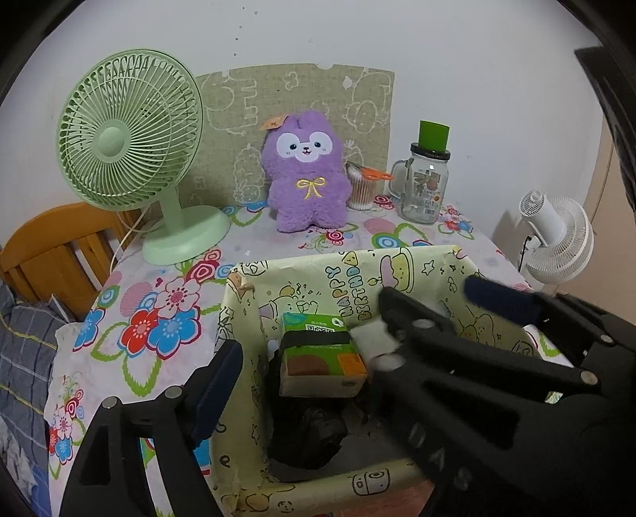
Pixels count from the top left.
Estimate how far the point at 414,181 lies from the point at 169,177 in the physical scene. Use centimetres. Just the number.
37.7
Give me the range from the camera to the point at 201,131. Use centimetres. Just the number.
22.9
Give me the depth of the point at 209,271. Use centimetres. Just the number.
31.9
